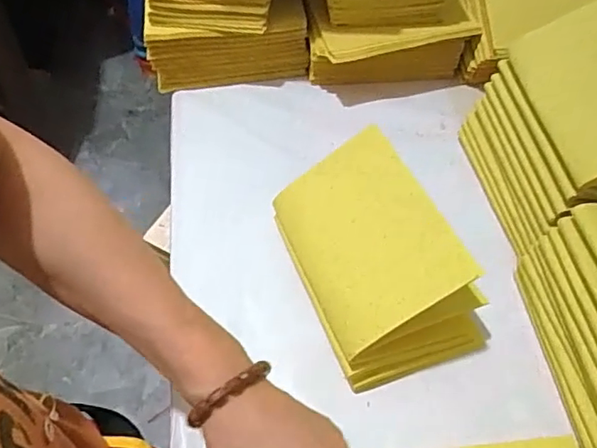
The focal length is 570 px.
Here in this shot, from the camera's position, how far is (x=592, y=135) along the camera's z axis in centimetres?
56.3

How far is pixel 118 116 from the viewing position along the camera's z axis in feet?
6.385

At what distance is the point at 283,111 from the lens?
0.619m

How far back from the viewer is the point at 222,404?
0.295m

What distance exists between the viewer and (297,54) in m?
0.615

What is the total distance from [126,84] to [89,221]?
178.1 cm

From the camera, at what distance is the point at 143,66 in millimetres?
1936

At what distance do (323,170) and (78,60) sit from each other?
1829 mm

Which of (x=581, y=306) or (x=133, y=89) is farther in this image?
(x=133, y=89)

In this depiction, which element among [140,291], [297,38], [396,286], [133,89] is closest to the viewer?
[140,291]

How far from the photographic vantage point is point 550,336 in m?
0.447

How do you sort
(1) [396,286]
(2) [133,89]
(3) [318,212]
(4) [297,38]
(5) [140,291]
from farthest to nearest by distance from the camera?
1. (2) [133,89]
2. (4) [297,38]
3. (3) [318,212]
4. (1) [396,286]
5. (5) [140,291]

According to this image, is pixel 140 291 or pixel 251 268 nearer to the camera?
pixel 140 291

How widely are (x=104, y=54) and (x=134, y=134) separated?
34.8 cm

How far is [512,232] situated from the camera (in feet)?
1.651

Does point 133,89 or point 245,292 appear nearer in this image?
point 245,292

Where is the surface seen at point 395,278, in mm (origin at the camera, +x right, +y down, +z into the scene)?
(70, 39, 410)

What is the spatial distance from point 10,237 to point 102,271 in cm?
5.4

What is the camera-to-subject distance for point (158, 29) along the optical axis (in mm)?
578

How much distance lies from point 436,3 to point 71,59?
1.781 m

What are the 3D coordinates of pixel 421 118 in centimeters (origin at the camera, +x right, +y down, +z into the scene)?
(13.3, -11.4, 61.4)

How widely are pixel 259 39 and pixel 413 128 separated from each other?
0.188m

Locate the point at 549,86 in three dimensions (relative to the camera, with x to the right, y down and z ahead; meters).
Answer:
(0.239, -0.131, 0.539)
